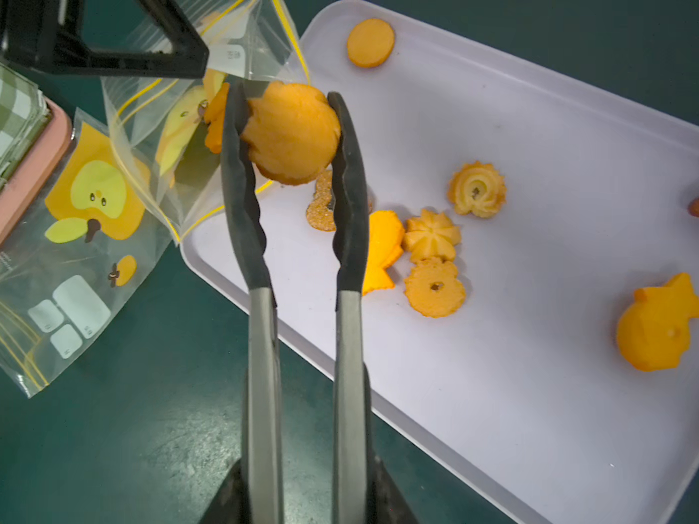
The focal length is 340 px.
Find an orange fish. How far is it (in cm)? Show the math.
Position in the image: (655, 328)
Edges: (633, 366), (689, 275)
Span in the image = sqrt((689 - 633)**2 + (366 - 275)**2) = 107 px
True span ~ 6.7 cm
Distance from the camera = focal length * true span / span in the image = 340 * 6.7 / 107 = 21.3 cm
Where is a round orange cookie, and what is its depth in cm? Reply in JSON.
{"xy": [293, 132], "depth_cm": 11.5}
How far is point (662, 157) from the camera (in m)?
0.24
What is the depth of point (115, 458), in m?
0.29
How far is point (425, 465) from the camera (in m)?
0.24
